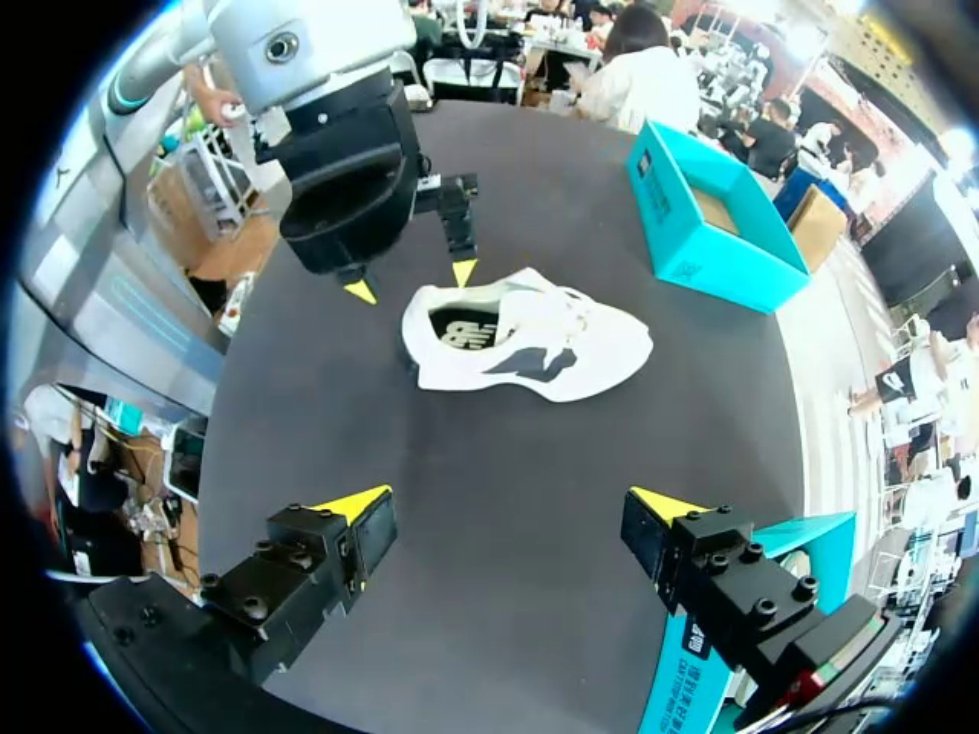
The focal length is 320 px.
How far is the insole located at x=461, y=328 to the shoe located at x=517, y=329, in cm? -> 8 centimeters
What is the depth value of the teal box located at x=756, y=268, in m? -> 0.39 meters
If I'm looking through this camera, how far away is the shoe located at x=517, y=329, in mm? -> 292 millimeters
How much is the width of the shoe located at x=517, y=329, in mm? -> 125 millimeters
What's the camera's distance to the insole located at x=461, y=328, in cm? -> 35 centimeters
